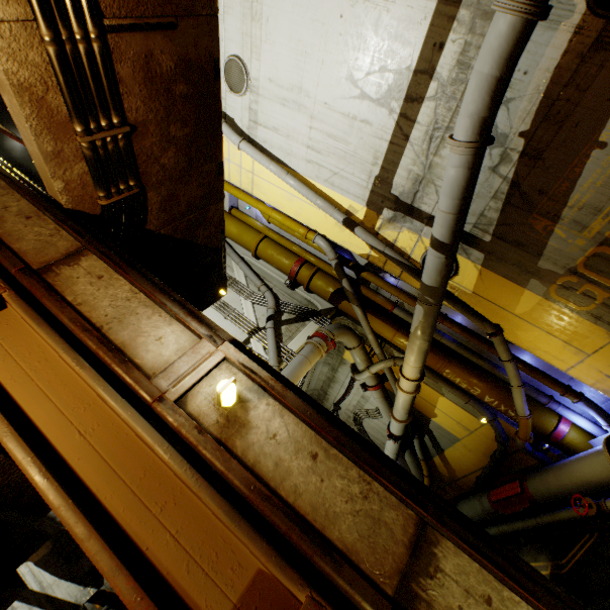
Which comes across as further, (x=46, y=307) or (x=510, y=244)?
(x=510, y=244)

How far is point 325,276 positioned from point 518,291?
4.97 metres

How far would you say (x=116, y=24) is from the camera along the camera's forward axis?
253cm

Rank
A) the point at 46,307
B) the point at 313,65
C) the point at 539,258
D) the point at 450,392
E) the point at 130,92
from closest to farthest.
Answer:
the point at 46,307 < the point at 130,92 < the point at 539,258 < the point at 313,65 < the point at 450,392

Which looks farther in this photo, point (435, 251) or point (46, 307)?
point (435, 251)

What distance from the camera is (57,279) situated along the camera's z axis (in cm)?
232

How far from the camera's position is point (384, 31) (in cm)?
563

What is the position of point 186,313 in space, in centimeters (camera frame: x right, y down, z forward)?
(-83, 6, 223)

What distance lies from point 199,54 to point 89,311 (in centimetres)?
277

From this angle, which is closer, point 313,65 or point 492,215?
point 492,215

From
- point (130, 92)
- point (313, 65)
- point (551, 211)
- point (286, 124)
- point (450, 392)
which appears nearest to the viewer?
point (130, 92)

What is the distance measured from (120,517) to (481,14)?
7.14 meters

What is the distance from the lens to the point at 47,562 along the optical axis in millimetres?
5375

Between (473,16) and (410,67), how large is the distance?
3.43 feet

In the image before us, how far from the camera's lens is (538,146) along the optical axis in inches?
208

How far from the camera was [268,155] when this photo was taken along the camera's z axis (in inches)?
337

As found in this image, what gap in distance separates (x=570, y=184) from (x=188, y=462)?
668 cm

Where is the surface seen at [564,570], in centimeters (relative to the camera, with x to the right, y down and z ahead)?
(527, 540, 665)

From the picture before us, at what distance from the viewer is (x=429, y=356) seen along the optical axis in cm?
881

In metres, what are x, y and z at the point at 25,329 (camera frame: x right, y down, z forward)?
(-1.87, 0.17, 2.12)

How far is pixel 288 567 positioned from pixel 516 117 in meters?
6.60

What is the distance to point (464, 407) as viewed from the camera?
371 inches

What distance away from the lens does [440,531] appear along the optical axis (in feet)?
5.44
